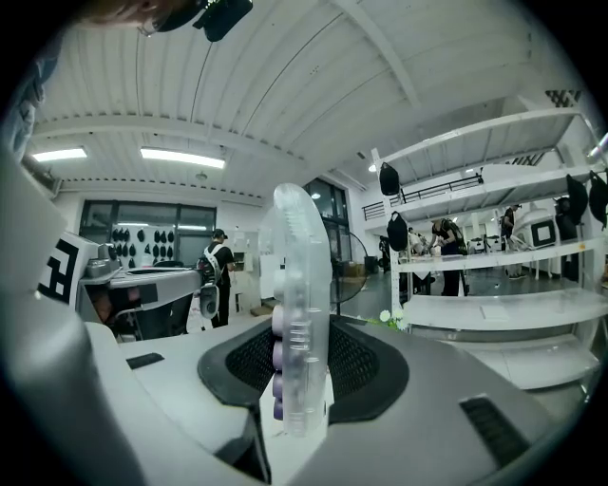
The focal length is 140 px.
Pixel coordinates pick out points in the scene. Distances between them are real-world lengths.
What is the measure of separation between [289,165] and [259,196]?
1720mm

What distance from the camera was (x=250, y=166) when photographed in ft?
7.858

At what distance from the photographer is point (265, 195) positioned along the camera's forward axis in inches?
141.86

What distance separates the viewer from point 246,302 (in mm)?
2881

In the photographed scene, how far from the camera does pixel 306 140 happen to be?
1895 mm

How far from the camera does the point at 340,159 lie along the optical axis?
6.600ft

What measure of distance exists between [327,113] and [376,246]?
6815mm

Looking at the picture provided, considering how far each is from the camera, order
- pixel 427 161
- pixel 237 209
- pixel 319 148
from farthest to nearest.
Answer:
pixel 237 209, pixel 319 148, pixel 427 161

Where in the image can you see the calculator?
(297, 322)

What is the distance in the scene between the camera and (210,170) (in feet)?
7.473

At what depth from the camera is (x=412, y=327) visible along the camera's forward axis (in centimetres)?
119.4

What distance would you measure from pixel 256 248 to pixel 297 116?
2.620 m

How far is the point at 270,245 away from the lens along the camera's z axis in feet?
11.652

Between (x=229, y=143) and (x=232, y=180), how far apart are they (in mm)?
1316

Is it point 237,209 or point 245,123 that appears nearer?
point 245,123

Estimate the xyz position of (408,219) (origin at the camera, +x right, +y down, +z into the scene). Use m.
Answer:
(1.030, -0.239, 1.231)

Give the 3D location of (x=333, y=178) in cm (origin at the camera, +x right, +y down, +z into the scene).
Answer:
(130.6, -294.5, 609.9)

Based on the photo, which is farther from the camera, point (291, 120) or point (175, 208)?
point (175, 208)
